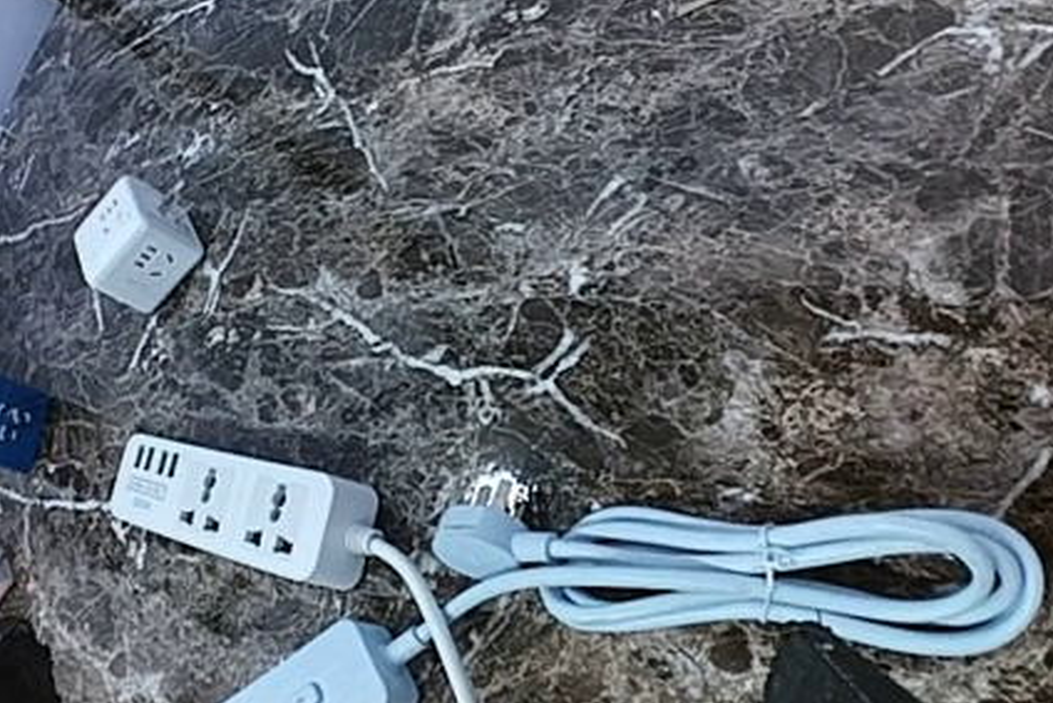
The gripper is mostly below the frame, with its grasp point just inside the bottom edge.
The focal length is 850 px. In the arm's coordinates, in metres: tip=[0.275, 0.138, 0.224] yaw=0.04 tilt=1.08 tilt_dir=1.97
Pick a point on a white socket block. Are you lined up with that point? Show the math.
White socket block: at (137, 242)
Going straight down, the gripper lands at: (763, 667)
Gap right in the picture ≈ -0.306 m
Gap up in the picture ≈ 0.246 m
Picture right, in the arm's axes = (cos(yaw), sin(yaw)) = (cos(0.04), sin(0.04)) = (0.999, 0.040)
Picture up, in the arm's axes = (-sin(yaw), cos(yaw)) = (-0.040, 0.999)
Move = gap right × picture right + gap up × picture up = -0.306 × (0.999, 0.040) + 0.246 × (-0.040, 0.999) = (-0.316, 0.234) m
New position = tip + move = (0.275, 0.138) + (-0.316, 0.234) = (-0.041, 0.372) m
Distance to move = √((-0.316)² + 0.234²) = 0.393 m
Lined up (within 0.02 m)? 0.393 ≥ 0.02, so no
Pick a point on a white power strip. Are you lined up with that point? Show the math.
White power strip: at (279, 520)
Going straight down, the gripper lands at: (763, 667)
Gap right in the picture ≈ -0.193 m
Gap up in the picture ≈ 0.076 m
Picture right, in the arm's axes = (cos(yaw), sin(yaw)) = (cos(0.04), sin(0.04)) = (0.999, 0.040)
Picture up, in the arm's axes = (-sin(yaw), cos(yaw)) = (-0.040, 0.999)
Move = gap right × picture right + gap up × picture up = -0.193 × (0.999, 0.040) + 0.076 × (-0.040, 0.999) = (-0.196, 0.068) m
New position = tip + move = (0.275, 0.138) + (-0.196, 0.068) = (0.079, 0.206) m
Distance to move = √((-0.196)² + 0.068²) = 0.207 m
Lined up (within 0.02 m)? 0.207 ≥ 0.02, so no
